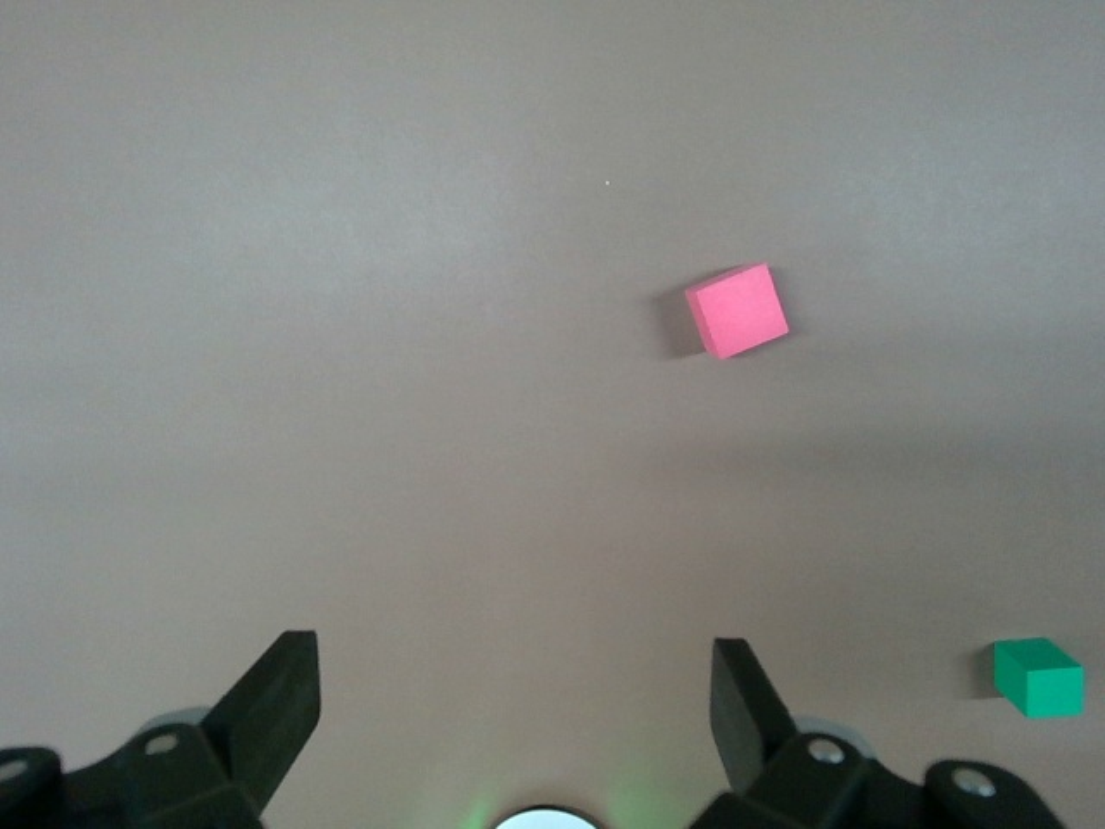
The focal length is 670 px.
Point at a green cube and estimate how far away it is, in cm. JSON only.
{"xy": [1038, 677], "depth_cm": 60.1}
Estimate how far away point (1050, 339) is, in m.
0.58
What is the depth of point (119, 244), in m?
0.60
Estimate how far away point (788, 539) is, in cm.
63.4
